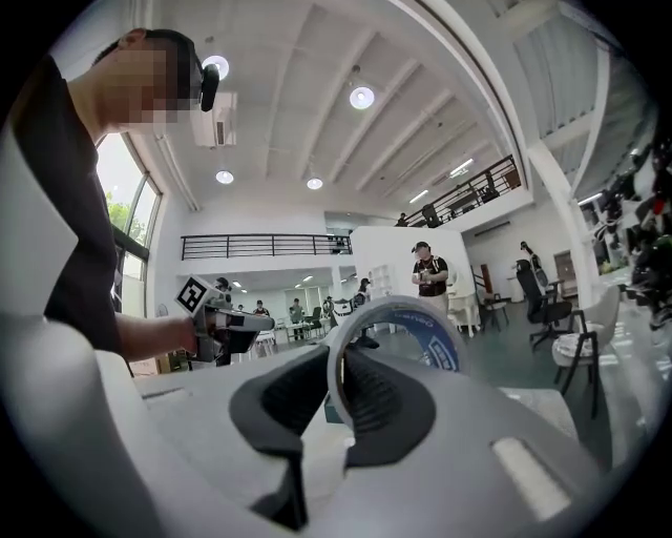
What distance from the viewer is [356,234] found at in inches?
252.57

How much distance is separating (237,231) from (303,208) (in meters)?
2.840

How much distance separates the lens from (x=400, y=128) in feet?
14.737

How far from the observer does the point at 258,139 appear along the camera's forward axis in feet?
13.325

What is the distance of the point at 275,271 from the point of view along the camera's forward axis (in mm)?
5415

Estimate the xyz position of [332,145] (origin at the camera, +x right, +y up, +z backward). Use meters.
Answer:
(-0.183, 4.660, -5.155)

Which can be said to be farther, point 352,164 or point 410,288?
point 352,164

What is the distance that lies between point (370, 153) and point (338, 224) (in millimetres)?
3696

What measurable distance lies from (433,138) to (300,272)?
756.2cm

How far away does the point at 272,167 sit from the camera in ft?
18.146

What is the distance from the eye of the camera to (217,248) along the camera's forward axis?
15.372ft

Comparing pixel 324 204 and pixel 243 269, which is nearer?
pixel 243 269

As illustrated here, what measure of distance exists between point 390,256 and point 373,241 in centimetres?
98.0

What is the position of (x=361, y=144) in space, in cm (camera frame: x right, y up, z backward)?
(95.5, 477.8, -518.8)

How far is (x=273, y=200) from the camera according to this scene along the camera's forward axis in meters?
5.951

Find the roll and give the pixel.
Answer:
(433,344)

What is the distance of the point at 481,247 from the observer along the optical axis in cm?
395.2

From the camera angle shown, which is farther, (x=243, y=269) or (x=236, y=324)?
(x=243, y=269)
